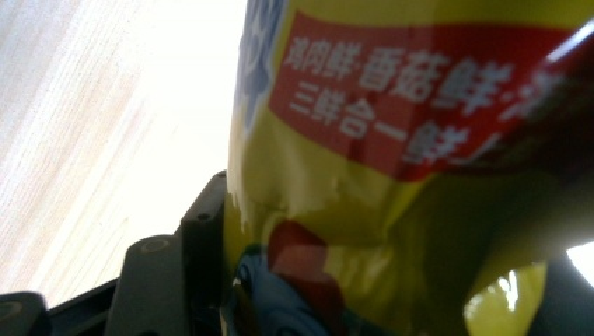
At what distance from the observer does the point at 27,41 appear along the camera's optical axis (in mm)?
142

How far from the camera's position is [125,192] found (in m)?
0.229

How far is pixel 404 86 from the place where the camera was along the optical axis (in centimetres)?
4.9

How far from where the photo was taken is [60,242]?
0.213 meters

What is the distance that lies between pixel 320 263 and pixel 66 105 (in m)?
0.186

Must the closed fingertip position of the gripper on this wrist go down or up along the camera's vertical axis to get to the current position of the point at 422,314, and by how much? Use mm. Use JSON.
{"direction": "down", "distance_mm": 19}

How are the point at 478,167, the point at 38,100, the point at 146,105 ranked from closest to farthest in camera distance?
the point at 478,167 < the point at 38,100 < the point at 146,105

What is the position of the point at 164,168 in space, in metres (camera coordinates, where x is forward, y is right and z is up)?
(0.247, -0.107, -0.001)

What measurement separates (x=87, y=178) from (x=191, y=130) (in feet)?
0.265

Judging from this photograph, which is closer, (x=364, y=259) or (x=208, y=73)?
(x=364, y=259)

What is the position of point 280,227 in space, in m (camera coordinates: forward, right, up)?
(0.066, -0.003, -0.013)

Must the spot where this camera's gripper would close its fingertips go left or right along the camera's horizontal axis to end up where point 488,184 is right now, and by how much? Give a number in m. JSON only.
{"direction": "right", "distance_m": 0.022}

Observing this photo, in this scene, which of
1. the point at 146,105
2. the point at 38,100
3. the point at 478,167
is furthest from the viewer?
the point at 146,105

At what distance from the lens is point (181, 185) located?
26.9 centimetres

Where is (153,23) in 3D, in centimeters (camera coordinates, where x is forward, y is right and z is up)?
(19.5, -9.2, 9.3)

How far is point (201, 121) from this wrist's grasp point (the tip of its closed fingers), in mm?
172

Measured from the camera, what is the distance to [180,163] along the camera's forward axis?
10.10 inches

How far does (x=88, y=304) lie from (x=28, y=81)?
135mm

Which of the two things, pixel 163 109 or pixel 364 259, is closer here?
pixel 364 259

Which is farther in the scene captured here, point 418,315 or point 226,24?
point 226,24

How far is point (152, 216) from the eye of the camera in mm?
259

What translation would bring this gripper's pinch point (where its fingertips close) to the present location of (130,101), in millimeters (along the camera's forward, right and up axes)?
(91, -120, 51)

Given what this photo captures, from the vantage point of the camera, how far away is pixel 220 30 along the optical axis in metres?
0.232

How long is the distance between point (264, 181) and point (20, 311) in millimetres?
57

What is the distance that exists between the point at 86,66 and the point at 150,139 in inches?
2.59

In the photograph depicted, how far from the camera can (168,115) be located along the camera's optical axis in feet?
0.748

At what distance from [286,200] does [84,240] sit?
0.741 feet
